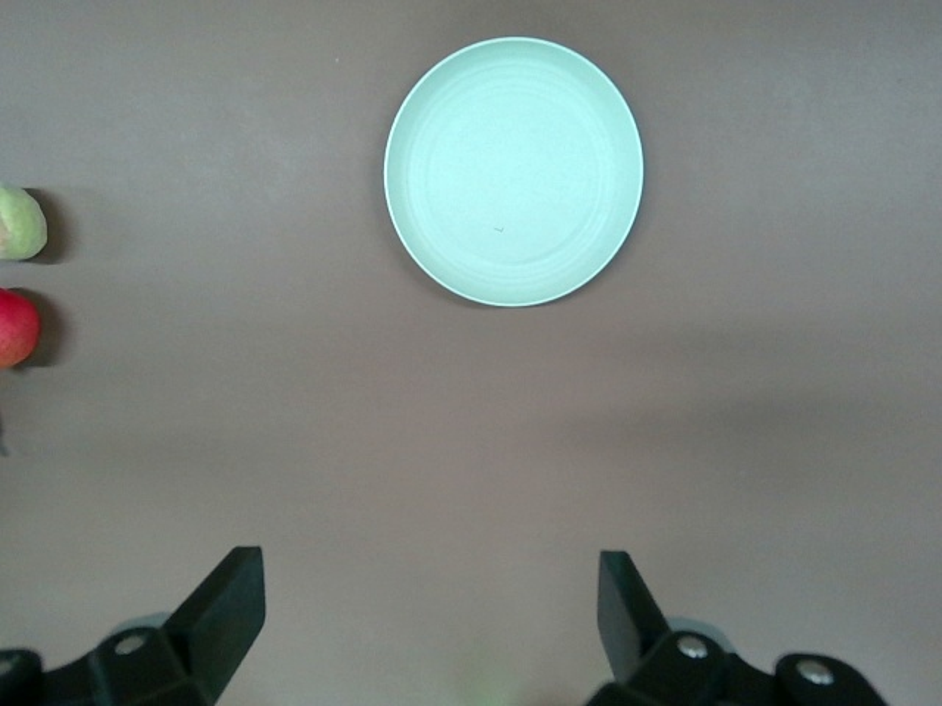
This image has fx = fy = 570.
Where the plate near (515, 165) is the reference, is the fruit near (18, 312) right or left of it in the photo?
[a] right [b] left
b
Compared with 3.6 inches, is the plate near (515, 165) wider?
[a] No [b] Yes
b
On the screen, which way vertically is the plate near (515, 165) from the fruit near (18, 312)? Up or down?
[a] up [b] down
a
